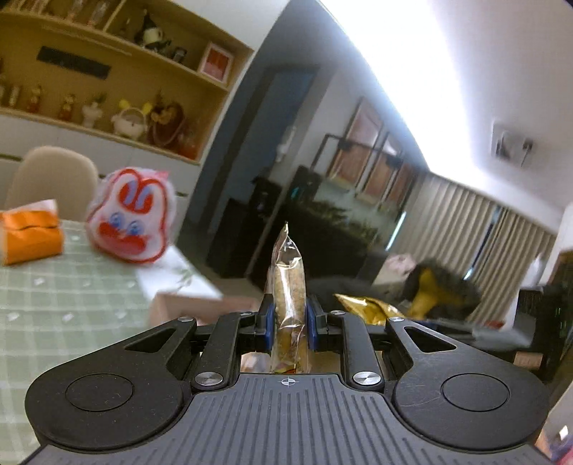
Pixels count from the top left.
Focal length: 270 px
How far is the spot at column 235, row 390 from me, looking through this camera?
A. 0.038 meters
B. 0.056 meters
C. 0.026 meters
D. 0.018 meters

B. 0.056 meters

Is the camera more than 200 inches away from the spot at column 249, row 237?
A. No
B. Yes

A. No

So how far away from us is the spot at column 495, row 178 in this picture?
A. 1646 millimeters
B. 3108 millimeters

B. 3108 millimeters

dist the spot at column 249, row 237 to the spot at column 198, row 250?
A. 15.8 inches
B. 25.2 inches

B. 25.2 inches

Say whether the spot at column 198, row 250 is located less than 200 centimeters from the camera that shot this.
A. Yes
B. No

B. No

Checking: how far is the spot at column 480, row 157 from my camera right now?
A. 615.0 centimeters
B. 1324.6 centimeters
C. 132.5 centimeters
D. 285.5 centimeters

D. 285.5 centimeters

